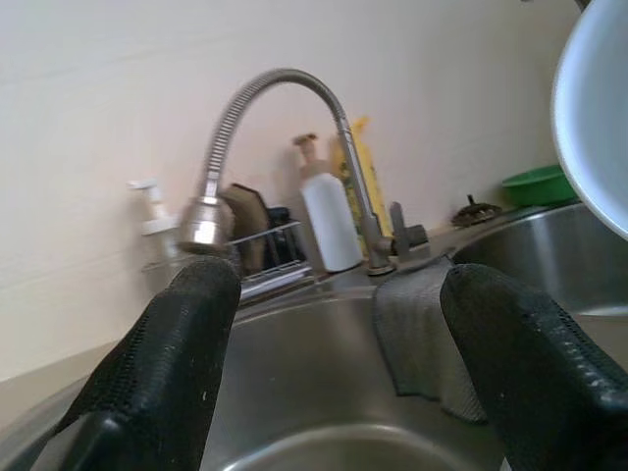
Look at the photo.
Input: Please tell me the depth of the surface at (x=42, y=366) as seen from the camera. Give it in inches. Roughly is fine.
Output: Approximately 20 in
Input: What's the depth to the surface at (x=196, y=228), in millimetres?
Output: Approximately 300 mm
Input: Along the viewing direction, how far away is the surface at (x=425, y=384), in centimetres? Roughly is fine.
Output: Approximately 38 cm
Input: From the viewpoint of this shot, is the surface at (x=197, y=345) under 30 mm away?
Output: No
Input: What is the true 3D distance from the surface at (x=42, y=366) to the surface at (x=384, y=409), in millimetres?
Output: Approximately 424 mm
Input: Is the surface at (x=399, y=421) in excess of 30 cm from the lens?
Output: Yes
